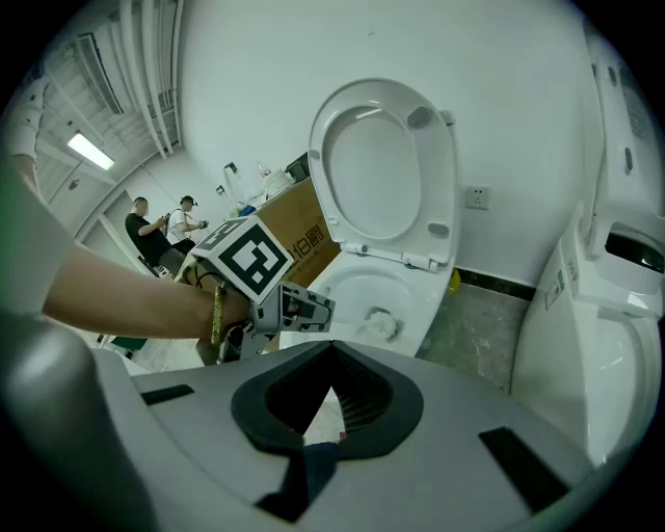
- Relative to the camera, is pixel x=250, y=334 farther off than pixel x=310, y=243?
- no
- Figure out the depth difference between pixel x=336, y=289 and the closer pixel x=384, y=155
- approx. 27.0 centimetres
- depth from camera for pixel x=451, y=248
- approx. 27.3 centimetres
